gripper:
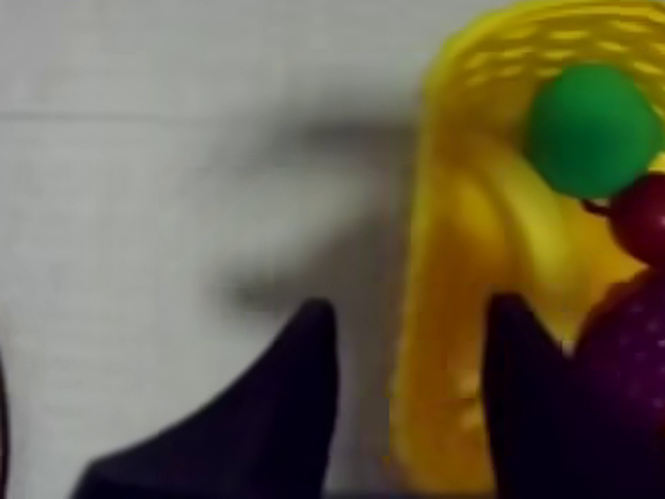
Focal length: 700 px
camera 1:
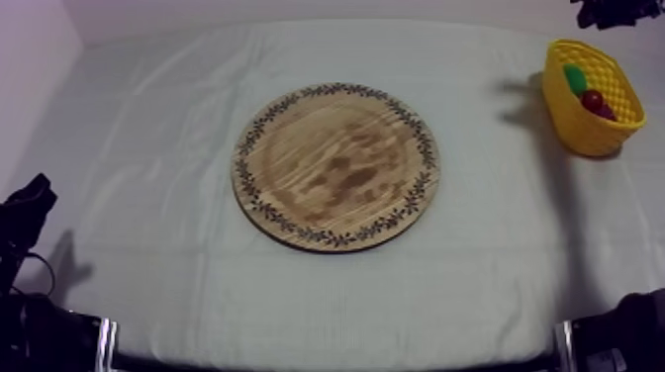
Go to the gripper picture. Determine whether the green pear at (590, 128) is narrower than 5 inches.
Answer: Yes
